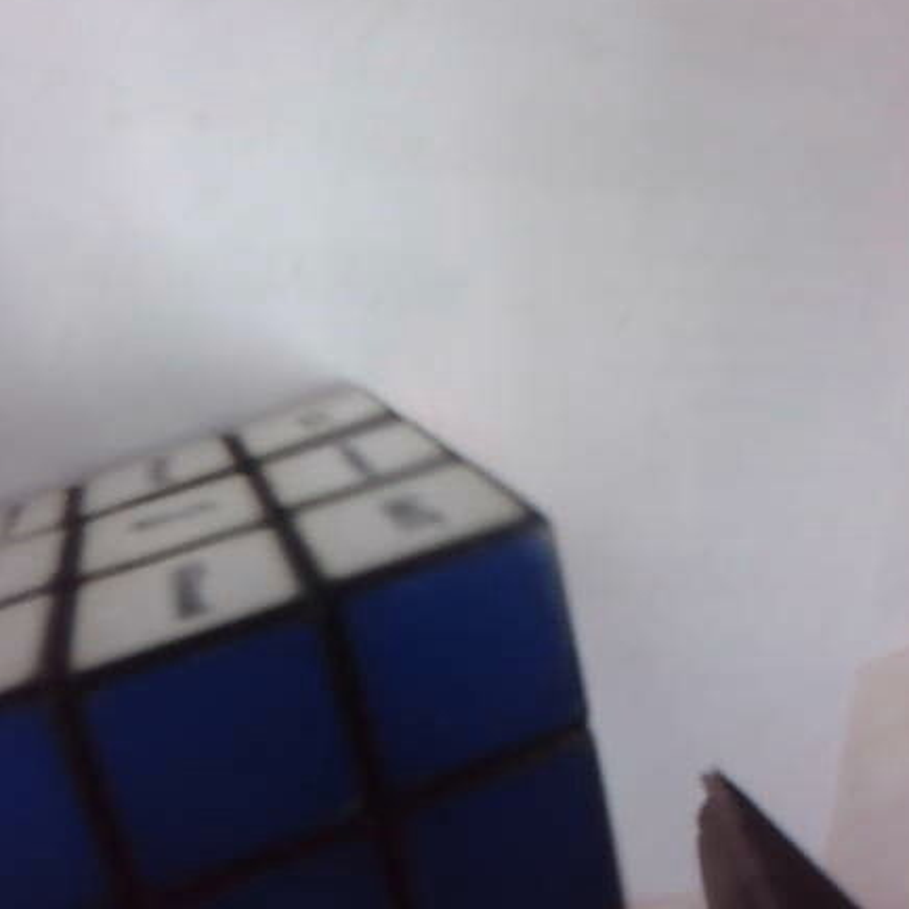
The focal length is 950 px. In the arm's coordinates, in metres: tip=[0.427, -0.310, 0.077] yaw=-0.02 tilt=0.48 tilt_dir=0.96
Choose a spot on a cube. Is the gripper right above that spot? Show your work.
Cube: at (255, 666)
Where the gripper would land: (325, 789)
Offset right in the image ≈ -0.009 m
Offset up in the image ≈ 0.023 m
Image right, in the arm's axes = (cos(yaw), sin(yaw)) = (cos(-0.02), sin(-0.02)) = (1.000, -0.020)
Image up, in the arm's axes = (-sin(yaw), cos(yaw)) = (0.020, 1.000)
Move = offset right × image right + offset up × image up = -0.009 × (1.000, -0.020) + 0.023 × (0.020, 1.000) = (-0.009, 0.023) m
Goal = tip + move = (0.427, -0.310) + (-0.009, 0.023) = (0.418, -0.287) m
Length of the move = √((-0.009)² + 0.023²) = 0.025 m
Lined up (within 0.02 m)? 0.025 ≥ 0.02, so no
